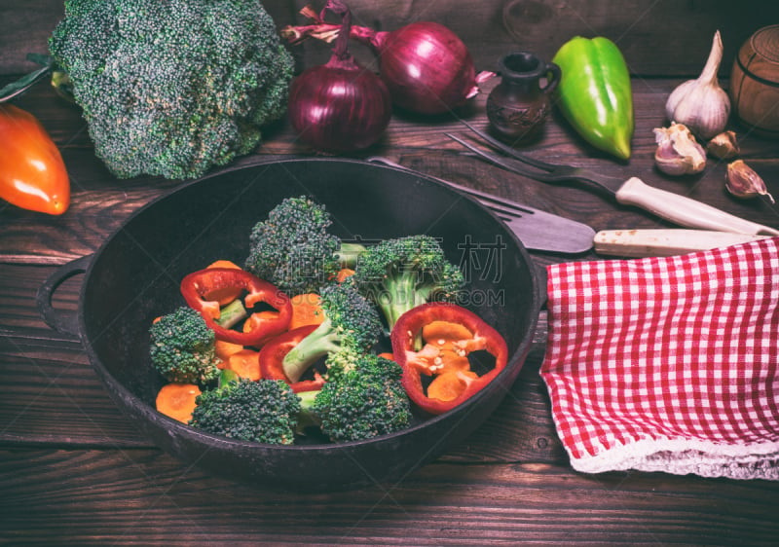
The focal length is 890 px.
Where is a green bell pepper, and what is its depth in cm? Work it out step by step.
Pixel: (596, 93)
Edge pixels: (578, 36), (620, 159)
Size in the image = sqrt((620 - 578)^2 + (159 - 36)^2) = 130 px
Physical size: about 9.5 cm
Depth = focal length * physical size / size in the image = 890 * 9.5 / 130 = 65.0 cm
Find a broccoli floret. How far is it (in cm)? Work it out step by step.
Pixel: (298, 247)
Edge pixels: (249, 240), (363, 249)
Size in the image = sqrt((363 - 249)^2 + (249 - 240)^2) = 114 px
Physical size: about 6.9 cm
Depth = focal length * physical size / size in the image = 890 * 6.9 / 114 = 53.9 cm
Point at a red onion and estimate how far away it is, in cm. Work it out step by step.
Pixel: (412, 62)
Edge pixels: (285, 27), (478, 90)
Size in the image = sqrt((478 - 285)^2 + (90 - 27)^2) = 203 px
Physical size: about 14.9 cm
Depth = focal length * physical size / size in the image = 890 * 14.9 / 203 = 65.3 cm
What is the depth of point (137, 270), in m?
0.53
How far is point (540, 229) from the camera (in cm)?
58.0
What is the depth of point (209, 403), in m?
0.45
